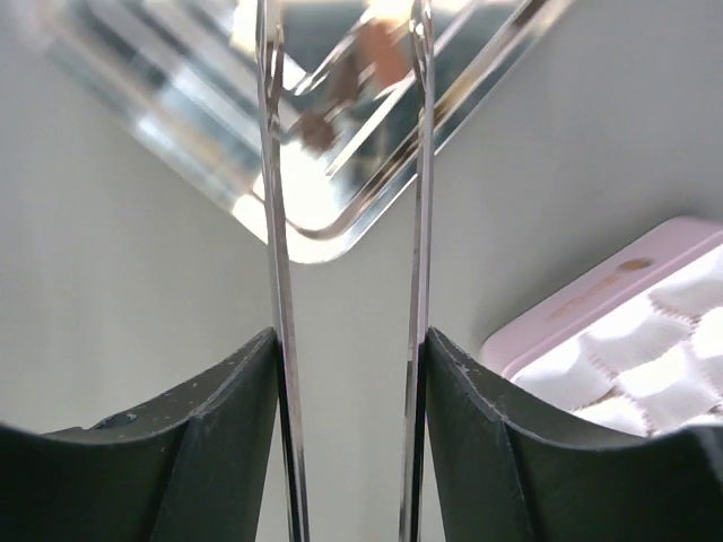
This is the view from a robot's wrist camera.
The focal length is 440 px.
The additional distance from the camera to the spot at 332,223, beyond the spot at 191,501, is 235 mm.
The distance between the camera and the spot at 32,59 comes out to 270 mm.
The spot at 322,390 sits 339 mm from the camera.
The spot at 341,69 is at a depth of 274 mm.
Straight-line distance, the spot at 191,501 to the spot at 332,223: 245 mm.
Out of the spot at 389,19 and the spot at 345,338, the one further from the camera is the spot at 345,338.
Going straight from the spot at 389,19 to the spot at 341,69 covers 40 mm.
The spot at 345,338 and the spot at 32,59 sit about 268 mm from each other.
